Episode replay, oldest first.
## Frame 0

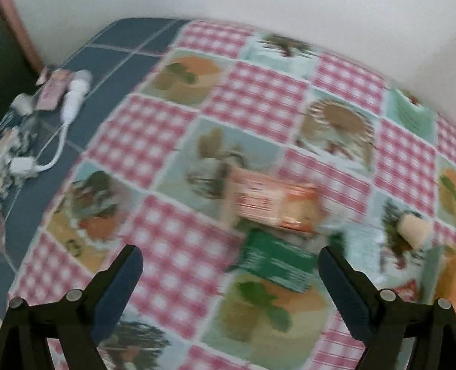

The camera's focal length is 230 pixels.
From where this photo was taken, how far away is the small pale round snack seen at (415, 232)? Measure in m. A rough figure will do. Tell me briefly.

Close to 0.20 m.

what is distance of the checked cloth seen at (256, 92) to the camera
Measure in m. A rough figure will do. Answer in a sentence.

The checked cloth seen at (256, 92) sits about 0.31 m away.

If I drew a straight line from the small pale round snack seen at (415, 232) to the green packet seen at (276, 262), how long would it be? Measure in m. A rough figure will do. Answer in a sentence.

They're about 0.17 m apart.

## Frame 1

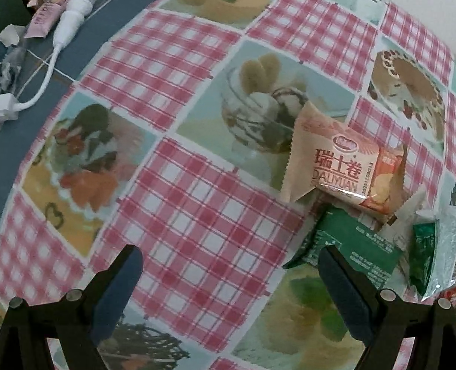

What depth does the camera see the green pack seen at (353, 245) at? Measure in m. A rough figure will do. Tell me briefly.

Close to 0.13 m.

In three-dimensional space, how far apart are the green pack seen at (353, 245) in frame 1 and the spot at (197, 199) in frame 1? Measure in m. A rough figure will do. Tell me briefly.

Approximately 0.11 m.

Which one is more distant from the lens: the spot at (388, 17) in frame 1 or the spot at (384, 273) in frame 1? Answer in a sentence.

The spot at (388, 17) in frame 1 is farther.

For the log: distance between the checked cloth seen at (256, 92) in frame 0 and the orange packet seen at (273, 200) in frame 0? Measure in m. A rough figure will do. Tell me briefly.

0.18 m

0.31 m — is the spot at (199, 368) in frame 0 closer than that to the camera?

yes

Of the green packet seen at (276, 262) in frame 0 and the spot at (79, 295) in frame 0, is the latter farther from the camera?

no

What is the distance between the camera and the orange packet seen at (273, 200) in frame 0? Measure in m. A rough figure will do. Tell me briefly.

About 0.21 m.

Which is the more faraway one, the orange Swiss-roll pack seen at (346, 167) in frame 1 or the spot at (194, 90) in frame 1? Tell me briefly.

The spot at (194, 90) in frame 1.

